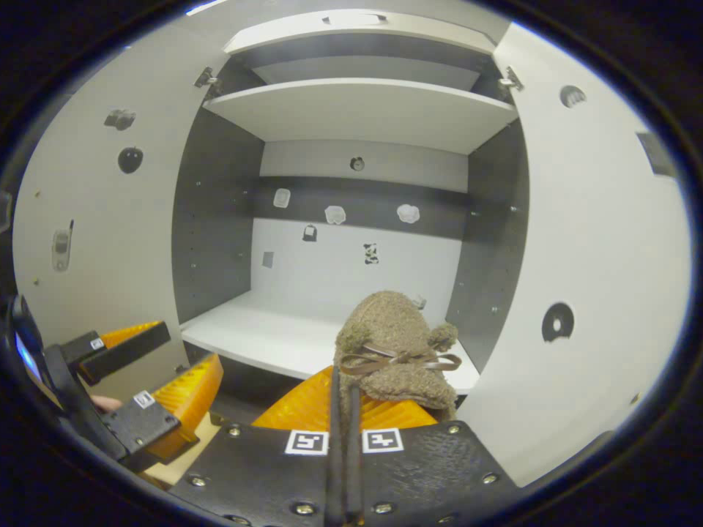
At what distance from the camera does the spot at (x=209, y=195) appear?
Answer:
It's roughly 14.5 inches from the lens.
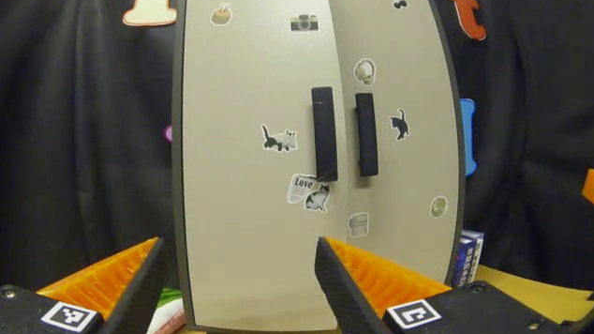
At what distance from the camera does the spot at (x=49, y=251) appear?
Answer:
It's roughly 20.5 inches from the lens.
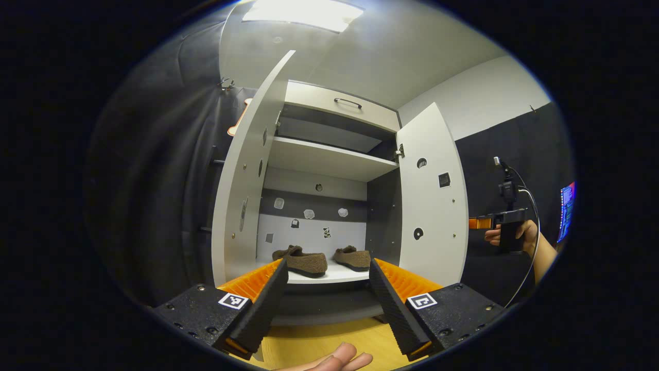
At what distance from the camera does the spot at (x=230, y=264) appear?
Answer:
It's roughly 5.4 inches from the lens.
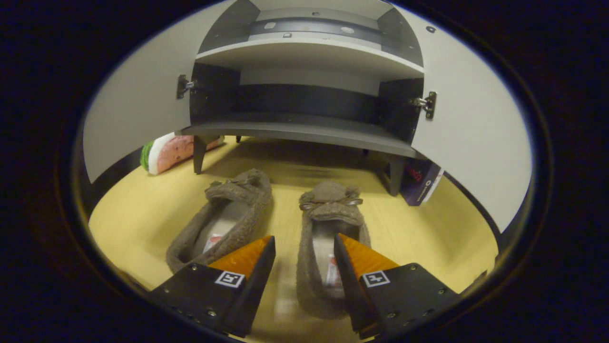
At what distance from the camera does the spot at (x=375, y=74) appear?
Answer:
It's roughly 11.9 inches from the lens.
